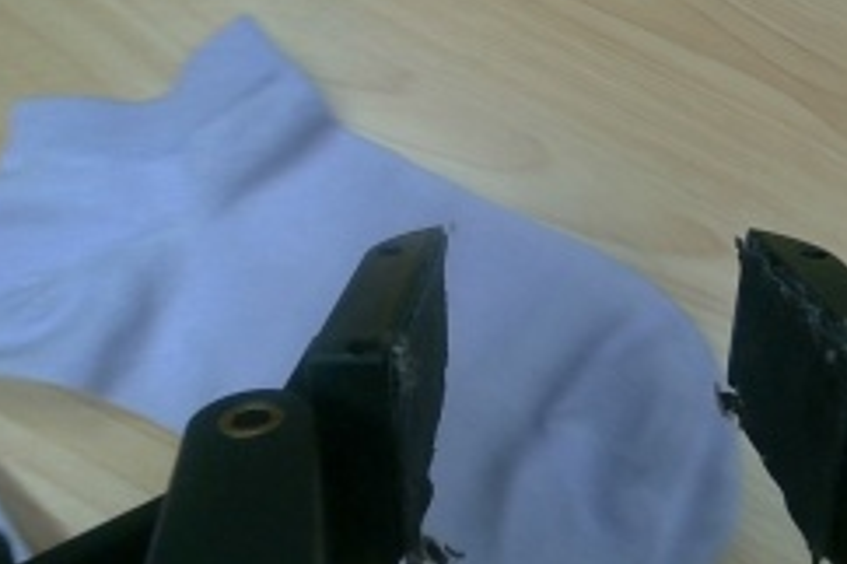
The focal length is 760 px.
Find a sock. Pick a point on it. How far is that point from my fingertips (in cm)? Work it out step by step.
Where the fingertips would meet: pixel (576, 317), depth ≈ 11.2 cm
Sock: pixel (169, 222), depth ≈ 18.2 cm
Forward = object depth − fingertip depth = 18.2 − 11.2 = 7.0 cm
Right of the fingertips ≈ -9.2 cm
Down from the fingertips ≈ -1.8 cm
Total distance = √(forward² + right² + down²) = √(7.0² + (-9.2)² + (-1.8)²) = 11.7 cm
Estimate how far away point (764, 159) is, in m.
0.202
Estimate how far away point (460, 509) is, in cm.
16.4
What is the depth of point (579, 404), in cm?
17.5
